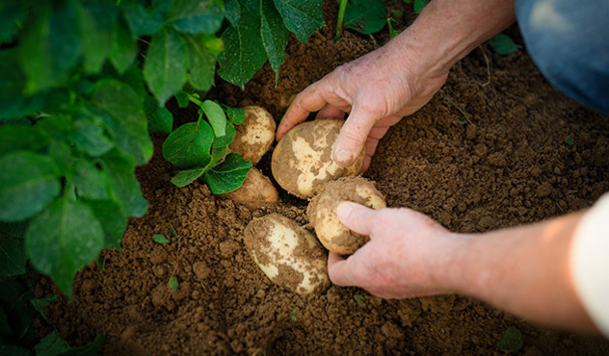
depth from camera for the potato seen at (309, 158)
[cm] approximately 55.1 cm
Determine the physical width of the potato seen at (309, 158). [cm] approximately 6.3 cm
